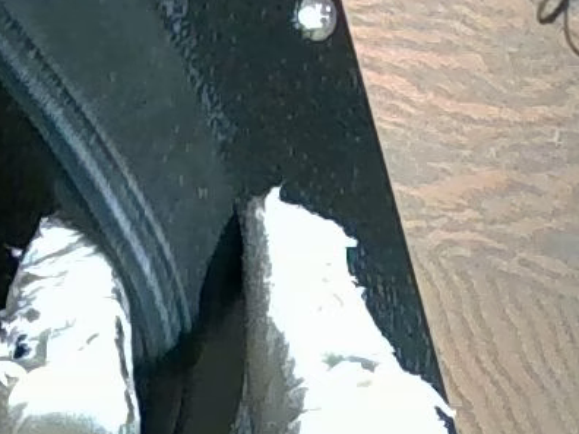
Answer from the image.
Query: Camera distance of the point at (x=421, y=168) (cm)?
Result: 53.8
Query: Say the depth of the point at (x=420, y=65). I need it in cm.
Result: 52.9
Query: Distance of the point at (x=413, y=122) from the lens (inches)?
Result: 20.8
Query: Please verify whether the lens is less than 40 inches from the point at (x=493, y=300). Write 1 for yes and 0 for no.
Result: 1
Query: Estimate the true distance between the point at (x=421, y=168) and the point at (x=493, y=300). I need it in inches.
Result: 4.0
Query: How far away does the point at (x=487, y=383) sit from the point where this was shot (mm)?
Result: 591
